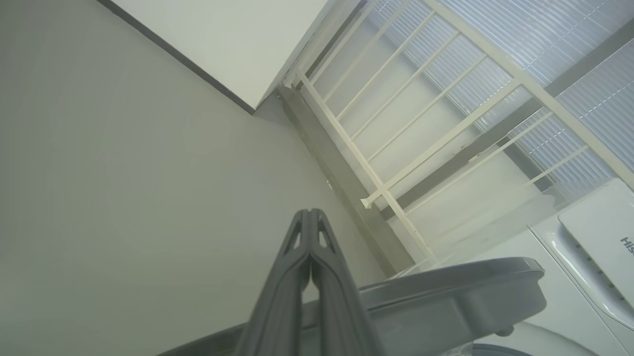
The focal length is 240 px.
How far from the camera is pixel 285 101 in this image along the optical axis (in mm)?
1471

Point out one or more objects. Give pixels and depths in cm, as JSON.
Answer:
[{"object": "white railing", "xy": [396, 123], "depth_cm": 113.5}]

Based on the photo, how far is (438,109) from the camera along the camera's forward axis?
1.03m

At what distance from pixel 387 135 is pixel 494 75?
1.548 feet

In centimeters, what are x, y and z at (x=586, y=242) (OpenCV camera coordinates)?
(36.2, 9.4, 30.6)

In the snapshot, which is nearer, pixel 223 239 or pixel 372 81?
pixel 223 239

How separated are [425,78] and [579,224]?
89.3cm

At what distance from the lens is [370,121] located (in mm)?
1199

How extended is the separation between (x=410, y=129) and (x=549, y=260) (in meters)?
0.84

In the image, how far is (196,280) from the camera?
0.65 meters

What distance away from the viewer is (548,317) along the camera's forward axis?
0.33 metres

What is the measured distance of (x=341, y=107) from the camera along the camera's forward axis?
1.31m

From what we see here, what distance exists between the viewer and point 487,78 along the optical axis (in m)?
0.93

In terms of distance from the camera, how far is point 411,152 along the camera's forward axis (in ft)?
3.62

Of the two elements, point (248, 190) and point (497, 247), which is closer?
point (497, 247)

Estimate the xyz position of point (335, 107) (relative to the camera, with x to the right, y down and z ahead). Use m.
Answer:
(0.103, -0.356, 1.329)

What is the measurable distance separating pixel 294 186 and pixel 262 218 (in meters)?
0.28

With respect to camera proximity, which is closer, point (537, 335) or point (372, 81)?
point (537, 335)
